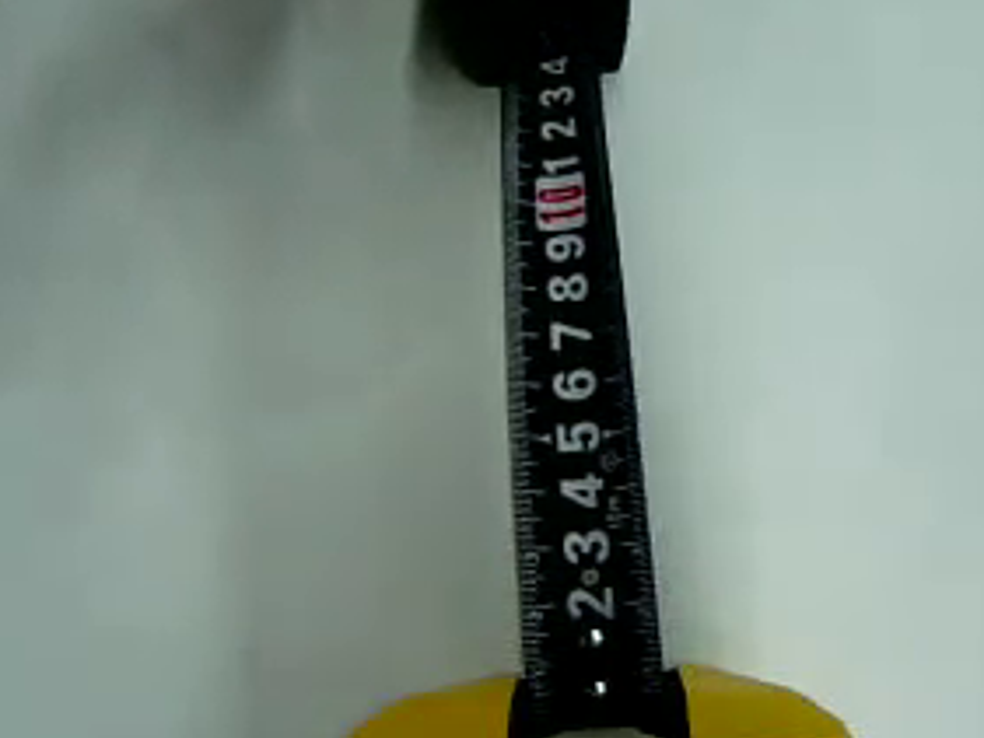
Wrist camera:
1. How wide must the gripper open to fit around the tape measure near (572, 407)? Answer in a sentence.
The tape measure near (572, 407) is approximately 2 centimetres in width.
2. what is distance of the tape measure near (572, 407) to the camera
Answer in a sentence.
The depth at the tape measure near (572, 407) is 13 centimetres.
